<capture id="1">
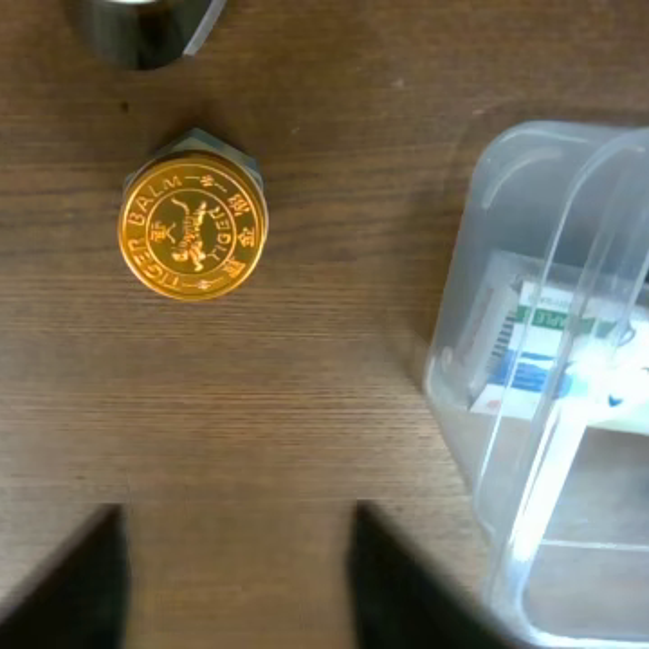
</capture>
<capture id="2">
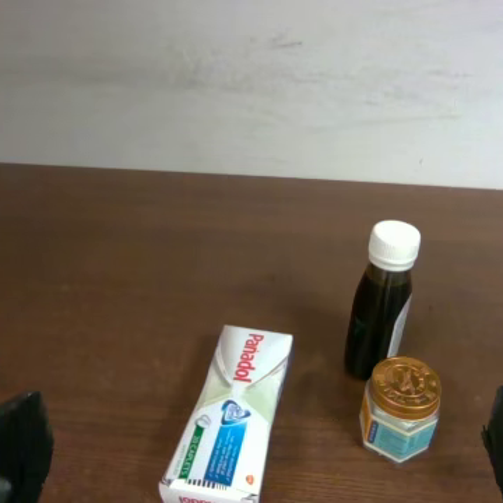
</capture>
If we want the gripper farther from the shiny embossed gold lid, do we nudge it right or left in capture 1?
right

